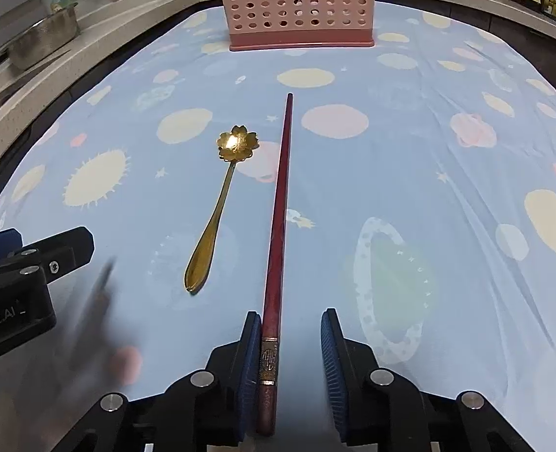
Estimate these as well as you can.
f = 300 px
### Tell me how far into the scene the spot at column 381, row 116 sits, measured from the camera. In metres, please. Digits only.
0.208

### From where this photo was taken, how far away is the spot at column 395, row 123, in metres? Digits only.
0.202

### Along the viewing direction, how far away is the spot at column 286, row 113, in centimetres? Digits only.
22.1

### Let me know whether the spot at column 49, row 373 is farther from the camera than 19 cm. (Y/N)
N

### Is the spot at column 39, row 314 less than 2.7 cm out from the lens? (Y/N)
N

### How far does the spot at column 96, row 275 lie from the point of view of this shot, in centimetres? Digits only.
15.1

